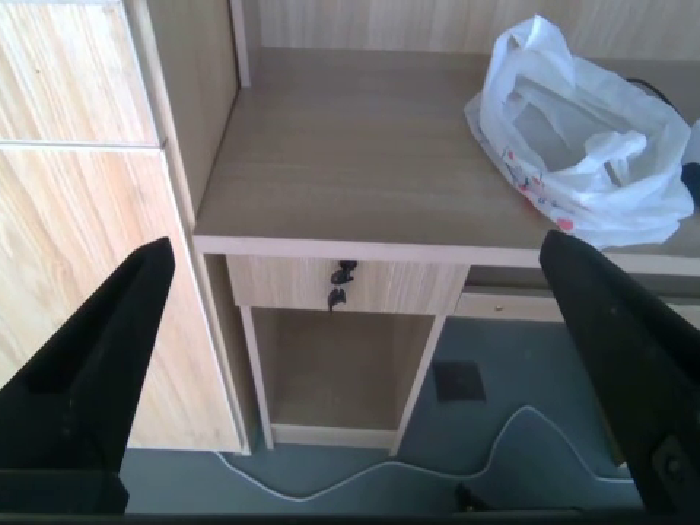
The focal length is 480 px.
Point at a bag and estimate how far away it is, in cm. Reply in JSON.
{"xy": [607, 196], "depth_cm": 46.0}
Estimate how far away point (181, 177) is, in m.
0.463
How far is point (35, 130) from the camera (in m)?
0.411
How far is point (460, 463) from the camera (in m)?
0.970
